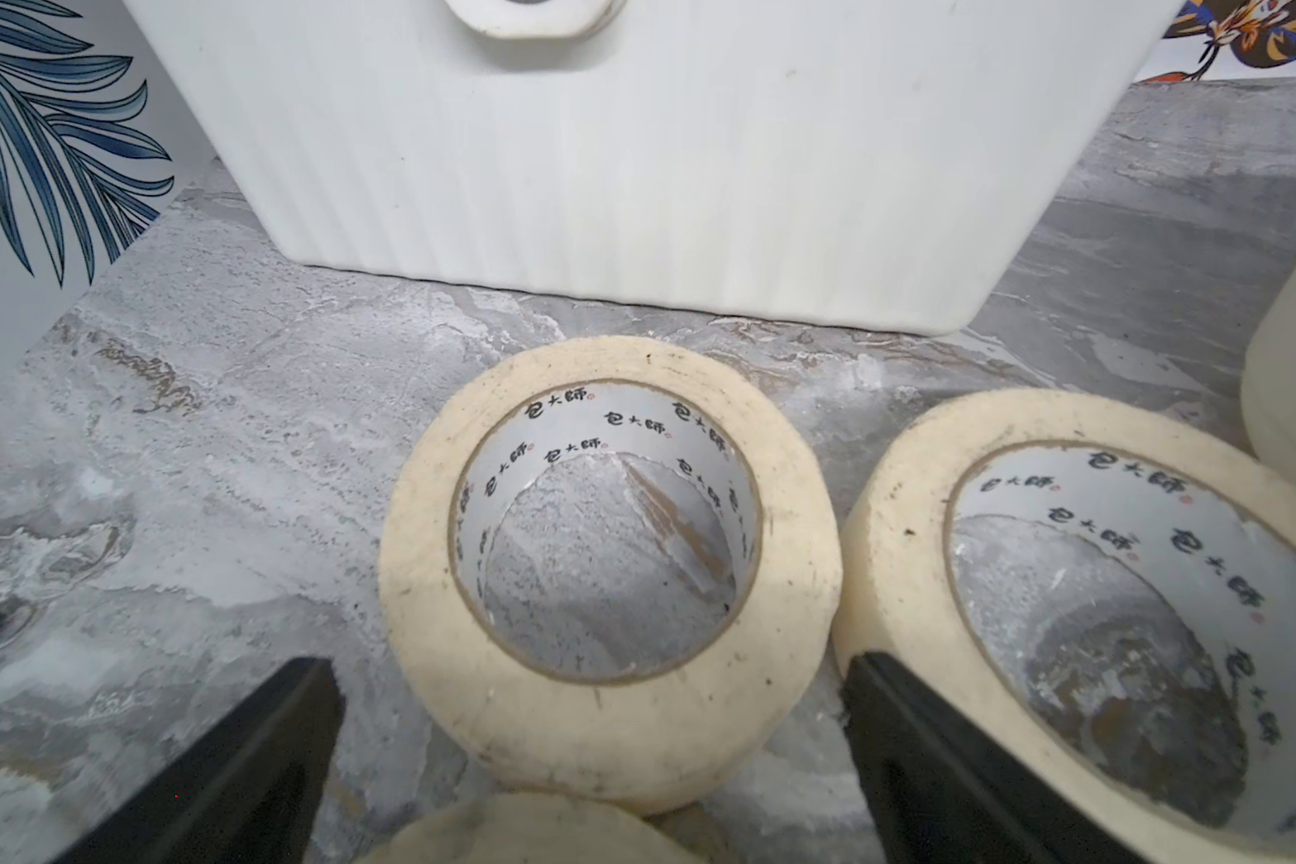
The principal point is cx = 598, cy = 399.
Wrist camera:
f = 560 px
### Find the roll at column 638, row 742 in the camera frame (x right, y down, z forward) and report its coordinates in centimeters.
(0.9, 6.8, 11.0)

